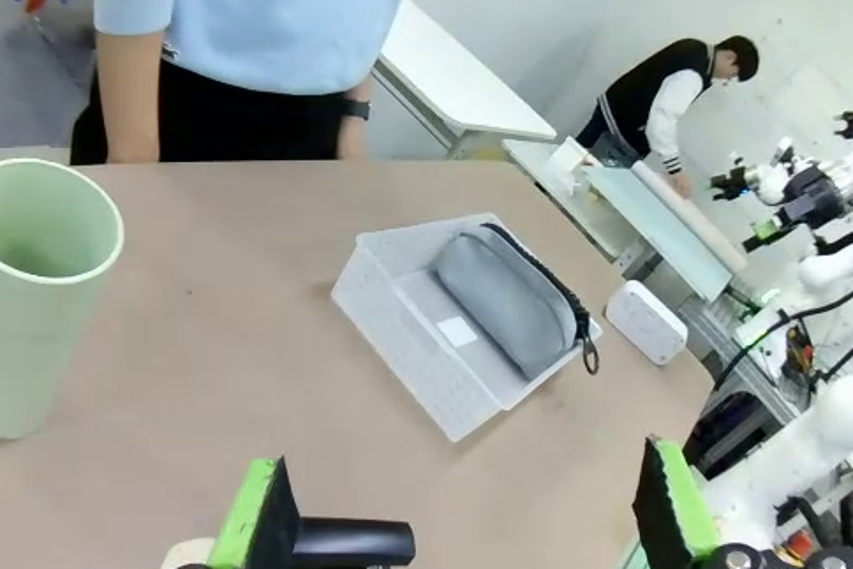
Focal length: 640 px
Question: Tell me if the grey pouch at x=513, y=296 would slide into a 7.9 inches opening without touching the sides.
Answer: yes

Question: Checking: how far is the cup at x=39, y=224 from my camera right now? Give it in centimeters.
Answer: around 31.6 centimeters

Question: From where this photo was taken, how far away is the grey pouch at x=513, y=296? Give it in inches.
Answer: around 28.4 inches

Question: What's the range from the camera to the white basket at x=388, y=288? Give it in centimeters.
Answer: around 57.9 centimeters

